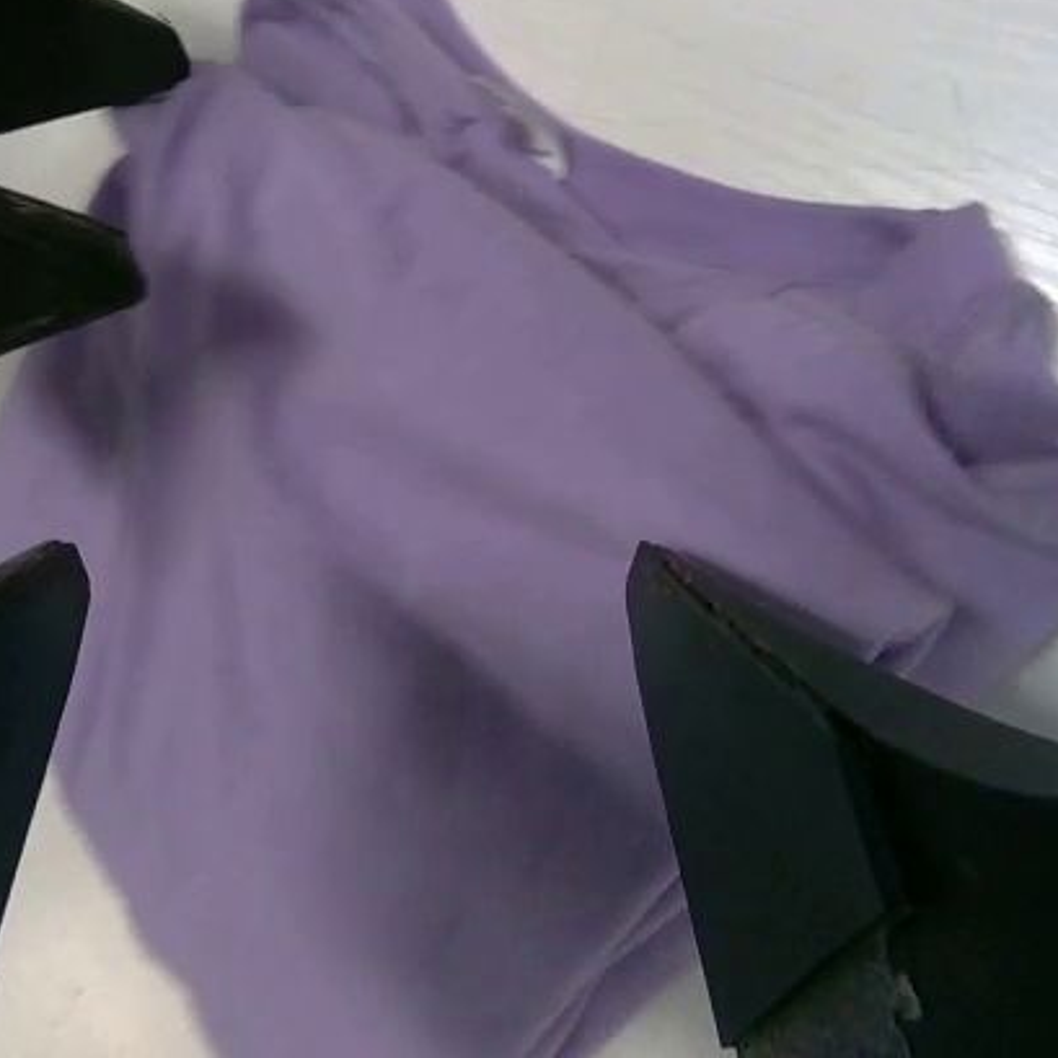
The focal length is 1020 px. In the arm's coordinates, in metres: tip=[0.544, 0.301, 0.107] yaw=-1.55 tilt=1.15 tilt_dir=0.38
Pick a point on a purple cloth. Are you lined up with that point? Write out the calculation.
Purple cloth: pixel (453, 347)
Spot straight below the gripper: (532, 571)
Gap right in the image ≈ -0.017 m
Gap up in the image ≈ 0.044 m
Image right, in the arm's axes = (cos(yaw), sin(yaw)) = (cos(-1.55), sin(-1.55)) = (0.021, -1.000)
Image up, in the arm's axes = (-sin(yaw), cos(yaw)) = (1.000, 0.021)
Move = gap right × image right + gap up × image up = -0.017 × (0.021, -1.000) + 0.044 × (1.000, 0.021) = (0.044, 0.018) m
New position = tip + move = (0.544, 0.301) + (0.044, 0.018) = (0.588, 0.319) m
Distance to move = √(0.044² + 0.018²) = 0.048 m
Lined up (within 0.02 m)? 0.048 ≥ 0.02, so no
